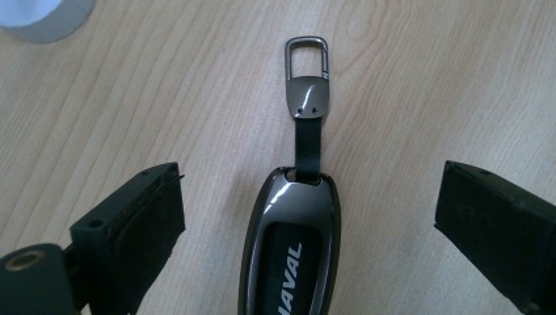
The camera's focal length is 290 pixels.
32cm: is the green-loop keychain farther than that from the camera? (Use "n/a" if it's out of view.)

n/a

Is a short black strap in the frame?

yes

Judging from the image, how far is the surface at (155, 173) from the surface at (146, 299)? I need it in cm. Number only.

9.3

